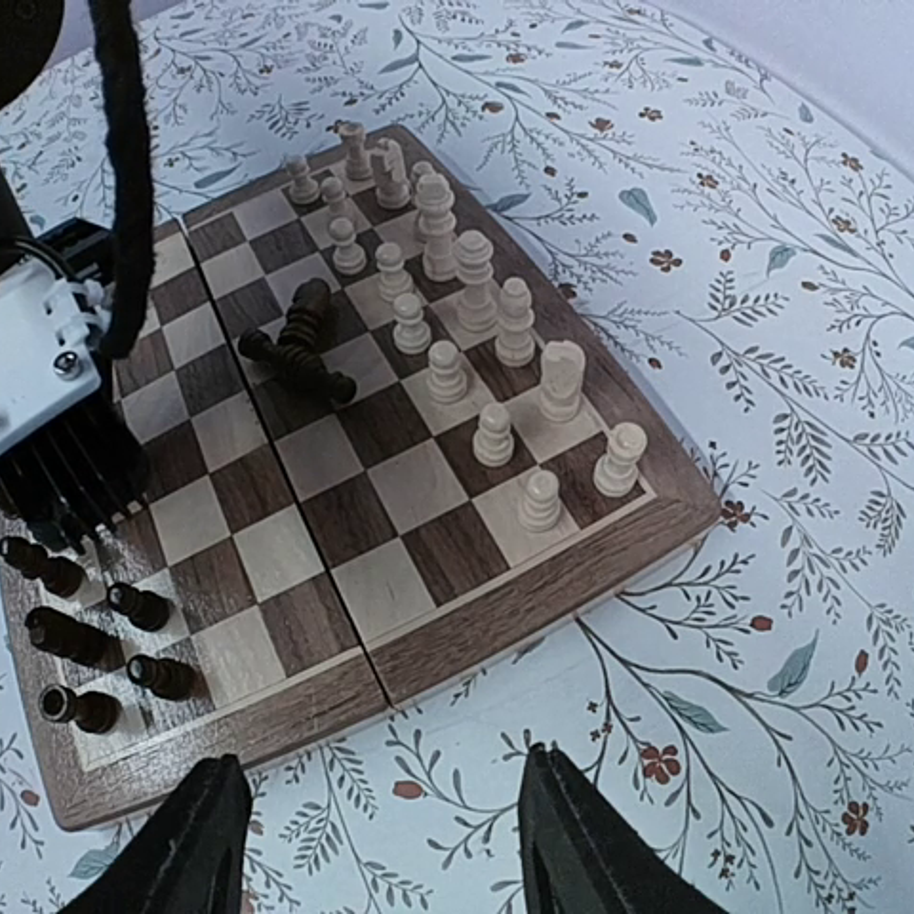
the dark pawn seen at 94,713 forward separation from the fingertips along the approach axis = 9 centimeters
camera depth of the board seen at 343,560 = 24 centimeters
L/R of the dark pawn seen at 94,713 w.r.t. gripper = left
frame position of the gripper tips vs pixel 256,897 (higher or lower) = higher
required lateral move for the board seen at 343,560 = left
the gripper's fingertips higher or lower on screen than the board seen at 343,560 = lower
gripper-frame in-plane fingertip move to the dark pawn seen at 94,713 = 10 centimeters to the left / 9 centimeters down
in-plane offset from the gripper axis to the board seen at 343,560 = 1 centimeter to the left / 5 centimeters down
